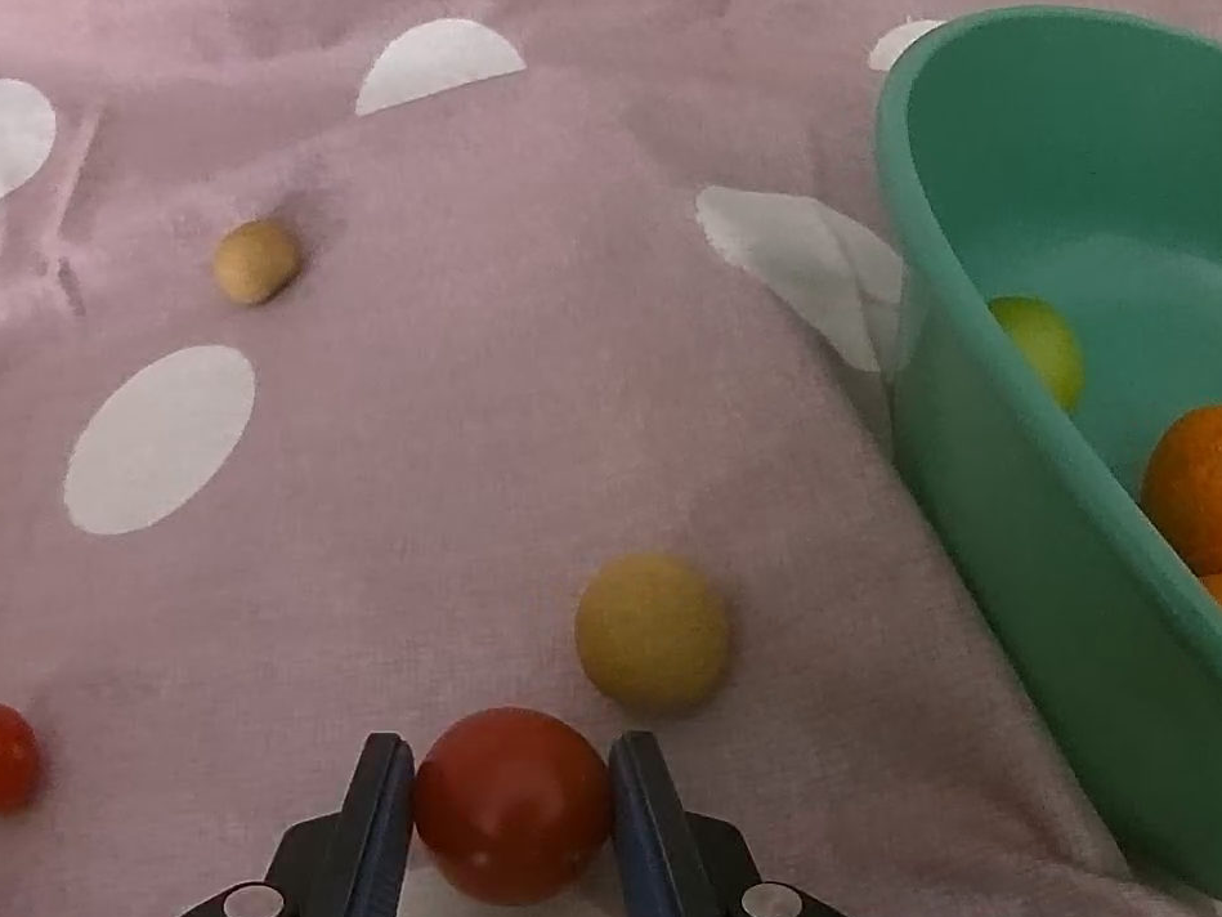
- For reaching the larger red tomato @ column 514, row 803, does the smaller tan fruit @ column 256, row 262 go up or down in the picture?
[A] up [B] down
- [B]
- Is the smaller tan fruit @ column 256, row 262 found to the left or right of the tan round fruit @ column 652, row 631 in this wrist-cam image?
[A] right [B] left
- [B]
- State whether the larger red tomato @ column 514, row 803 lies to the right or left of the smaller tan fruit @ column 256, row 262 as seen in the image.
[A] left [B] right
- [B]
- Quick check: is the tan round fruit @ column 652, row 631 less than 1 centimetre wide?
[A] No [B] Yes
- [A]
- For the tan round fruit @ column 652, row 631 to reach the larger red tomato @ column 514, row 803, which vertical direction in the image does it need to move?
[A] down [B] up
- [A]
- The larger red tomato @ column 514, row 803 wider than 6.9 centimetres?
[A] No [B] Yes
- [A]
